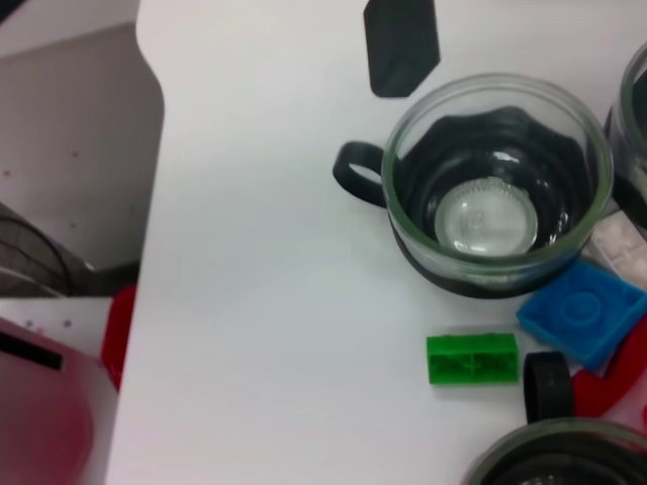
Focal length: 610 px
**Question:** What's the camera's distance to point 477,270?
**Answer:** about 8.1 inches

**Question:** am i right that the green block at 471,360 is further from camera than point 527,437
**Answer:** yes

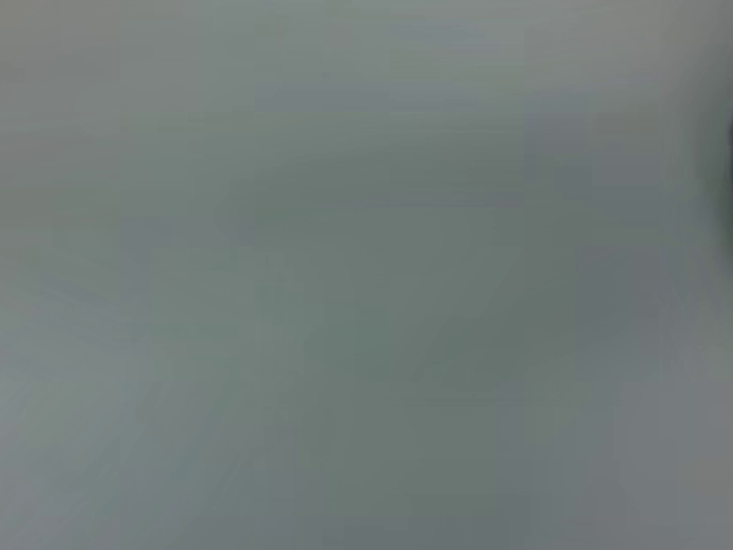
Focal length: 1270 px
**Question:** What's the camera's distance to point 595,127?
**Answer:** about 10.7 inches

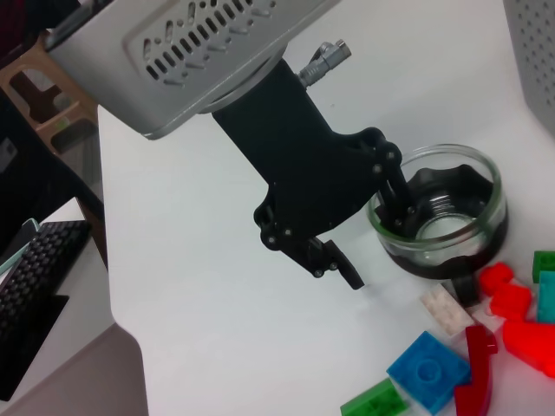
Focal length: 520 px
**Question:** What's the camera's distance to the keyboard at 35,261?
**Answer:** about 36.8 inches

